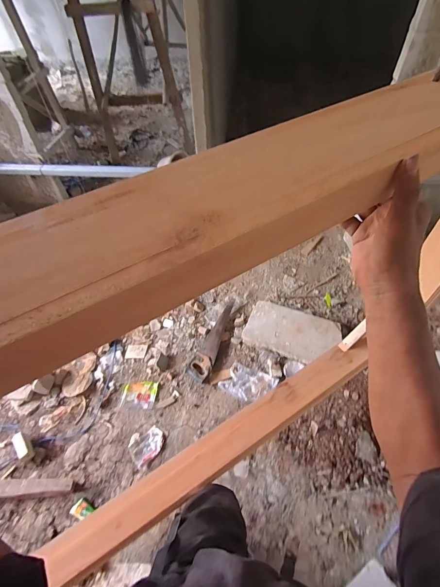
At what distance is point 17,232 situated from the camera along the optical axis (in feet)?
0.724

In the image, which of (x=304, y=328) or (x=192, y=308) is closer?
(x=304, y=328)

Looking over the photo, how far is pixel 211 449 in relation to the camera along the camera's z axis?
90.8 centimetres

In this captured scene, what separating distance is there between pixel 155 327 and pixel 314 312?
0.885 metres

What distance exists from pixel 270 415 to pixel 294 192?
839 millimetres

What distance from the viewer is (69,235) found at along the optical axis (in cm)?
21.8

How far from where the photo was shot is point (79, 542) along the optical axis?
75.4 centimetres

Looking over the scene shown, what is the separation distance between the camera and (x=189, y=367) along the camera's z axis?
158.2 centimetres

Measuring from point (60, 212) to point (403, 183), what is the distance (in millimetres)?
282

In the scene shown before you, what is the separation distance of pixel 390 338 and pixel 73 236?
11.95 inches

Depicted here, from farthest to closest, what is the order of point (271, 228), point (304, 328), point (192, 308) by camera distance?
point (192, 308), point (304, 328), point (271, 228)

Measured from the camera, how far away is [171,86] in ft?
6.785

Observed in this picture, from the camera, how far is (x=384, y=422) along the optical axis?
33.1 cm

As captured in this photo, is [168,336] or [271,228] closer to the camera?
[271,228]

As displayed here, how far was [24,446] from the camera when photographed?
1356 millimetres

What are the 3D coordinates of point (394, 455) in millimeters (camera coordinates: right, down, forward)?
(182, 169, 324)

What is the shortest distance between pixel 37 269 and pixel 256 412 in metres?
0.881

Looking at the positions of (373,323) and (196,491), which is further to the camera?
(196,491)

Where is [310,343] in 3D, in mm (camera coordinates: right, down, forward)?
(439, 245, 1515)

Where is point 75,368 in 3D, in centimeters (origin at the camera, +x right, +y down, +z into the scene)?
(-75.0, 38.7, 161.4)

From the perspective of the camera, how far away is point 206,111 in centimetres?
176.3

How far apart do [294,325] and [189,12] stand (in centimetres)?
153.6

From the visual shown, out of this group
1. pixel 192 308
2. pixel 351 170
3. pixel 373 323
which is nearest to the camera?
pixel 351 170
